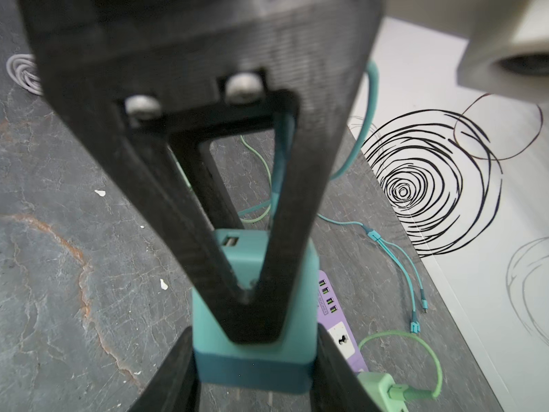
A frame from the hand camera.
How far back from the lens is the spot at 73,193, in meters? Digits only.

0.221

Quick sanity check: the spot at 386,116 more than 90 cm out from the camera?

no

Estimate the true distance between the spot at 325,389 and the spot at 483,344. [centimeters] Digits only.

60.2

